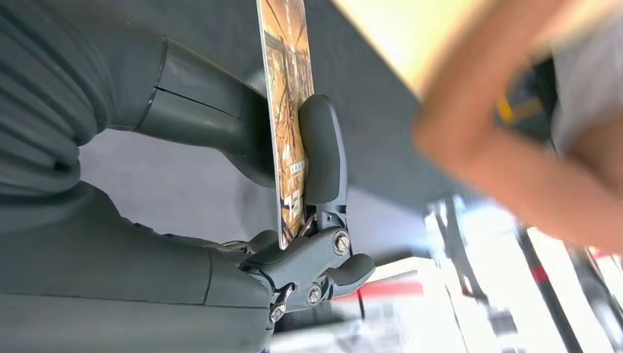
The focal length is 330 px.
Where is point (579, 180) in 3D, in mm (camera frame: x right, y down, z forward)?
(360, 6, 442)

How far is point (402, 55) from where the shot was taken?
0.396 meters

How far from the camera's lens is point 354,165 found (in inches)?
87.23

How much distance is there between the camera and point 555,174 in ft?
1.454

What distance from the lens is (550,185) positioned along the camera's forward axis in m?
0.443

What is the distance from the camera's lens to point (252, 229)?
1.193m

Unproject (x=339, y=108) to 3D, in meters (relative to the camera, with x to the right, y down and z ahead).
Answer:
(0.142, -0.344, 1.665)

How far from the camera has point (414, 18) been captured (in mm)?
354

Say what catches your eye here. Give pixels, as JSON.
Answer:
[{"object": "ID card", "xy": [287, 109]}]

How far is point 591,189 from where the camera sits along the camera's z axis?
0.438m

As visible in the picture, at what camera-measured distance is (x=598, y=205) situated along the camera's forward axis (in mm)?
434
